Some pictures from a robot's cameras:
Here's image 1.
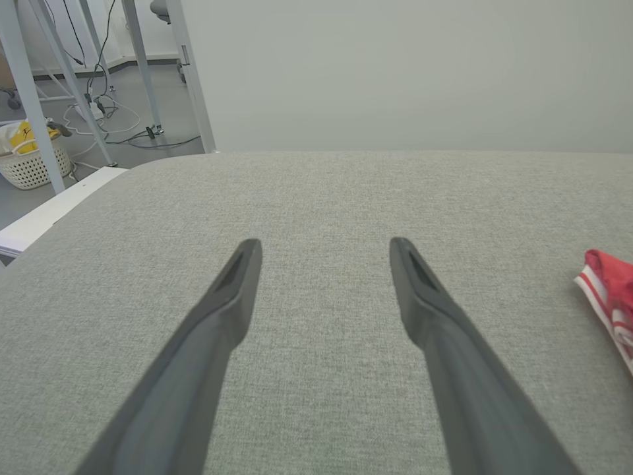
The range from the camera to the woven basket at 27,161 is 1.094 m.
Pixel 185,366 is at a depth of 0.063 m.
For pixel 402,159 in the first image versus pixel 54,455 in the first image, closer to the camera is pixel 54,455 in the first image.
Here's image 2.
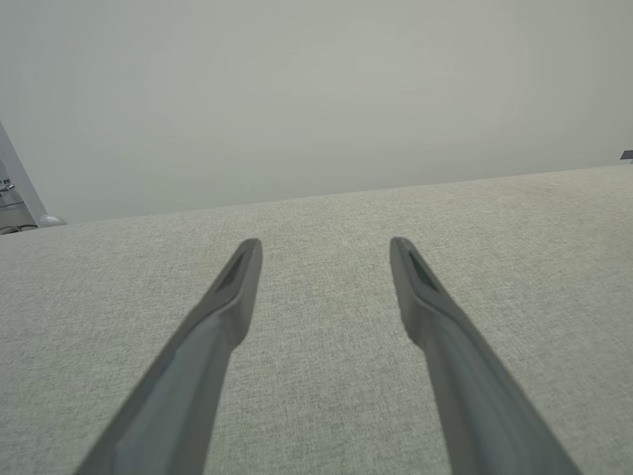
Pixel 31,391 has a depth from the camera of 0.166 m.
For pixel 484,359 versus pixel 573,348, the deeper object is pixel 573,348.
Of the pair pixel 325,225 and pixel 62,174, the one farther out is pixel 62,174.
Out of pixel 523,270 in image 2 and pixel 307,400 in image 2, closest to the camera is pixel 307,400 in image 2.
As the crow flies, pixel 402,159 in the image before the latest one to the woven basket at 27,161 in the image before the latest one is 1.351 m.
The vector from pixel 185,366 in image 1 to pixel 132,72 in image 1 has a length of 3.279 m.
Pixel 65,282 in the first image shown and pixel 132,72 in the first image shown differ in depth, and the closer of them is pixel 65,282 in the first image shown.
